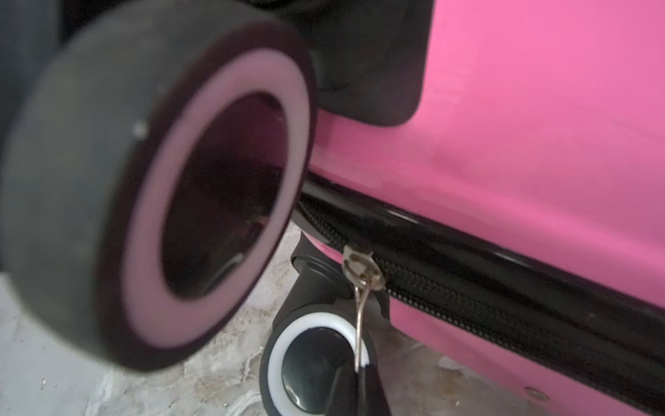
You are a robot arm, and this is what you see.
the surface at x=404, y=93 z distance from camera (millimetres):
64
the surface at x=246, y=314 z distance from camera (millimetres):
230
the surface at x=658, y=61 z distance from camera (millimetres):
43
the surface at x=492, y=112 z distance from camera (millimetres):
58
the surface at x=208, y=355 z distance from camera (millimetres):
220
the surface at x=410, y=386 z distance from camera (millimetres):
196
